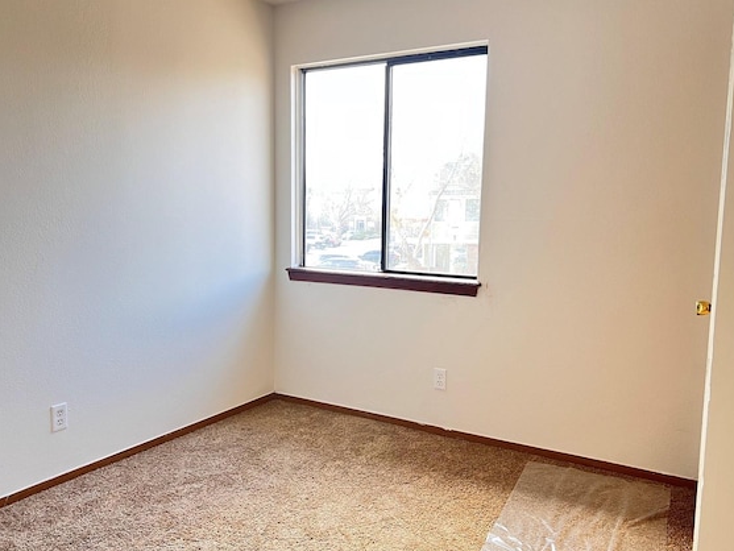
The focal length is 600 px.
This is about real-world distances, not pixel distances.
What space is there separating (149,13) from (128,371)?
1691mm

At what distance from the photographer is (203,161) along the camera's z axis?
10.3 ft

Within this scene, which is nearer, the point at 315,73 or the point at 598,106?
the point at 598,106

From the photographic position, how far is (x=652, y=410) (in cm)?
270

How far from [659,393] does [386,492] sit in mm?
1289

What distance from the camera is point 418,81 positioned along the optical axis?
3.21 metres

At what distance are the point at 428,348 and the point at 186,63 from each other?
6.35 feet

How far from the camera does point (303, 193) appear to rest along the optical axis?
3653 mm

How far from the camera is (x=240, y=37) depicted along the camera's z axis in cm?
331

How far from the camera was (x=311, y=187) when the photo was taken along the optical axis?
364 centimetres

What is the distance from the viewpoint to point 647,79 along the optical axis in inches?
102

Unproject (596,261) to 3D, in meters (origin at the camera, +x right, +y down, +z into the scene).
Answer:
(1.05, -0.06, 2.76)

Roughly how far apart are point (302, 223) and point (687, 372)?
221cm

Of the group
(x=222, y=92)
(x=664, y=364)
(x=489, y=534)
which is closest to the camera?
(x=489, y=534)

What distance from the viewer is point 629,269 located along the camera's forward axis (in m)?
2.69

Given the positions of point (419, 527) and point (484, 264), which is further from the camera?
point (484, 264)

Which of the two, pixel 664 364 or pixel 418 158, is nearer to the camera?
pixel 664 364

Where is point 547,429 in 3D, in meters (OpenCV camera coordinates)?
(0.89, 0.76, 2.95)

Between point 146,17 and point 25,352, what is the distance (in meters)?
1.61

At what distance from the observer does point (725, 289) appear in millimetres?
1489

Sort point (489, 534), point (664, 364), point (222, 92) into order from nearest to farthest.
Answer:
point (489, 534)
point (664, 364)
point (222, 92)

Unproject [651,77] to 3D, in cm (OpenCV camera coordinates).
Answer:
(121, -84, 258)

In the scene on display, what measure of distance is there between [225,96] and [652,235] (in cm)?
225
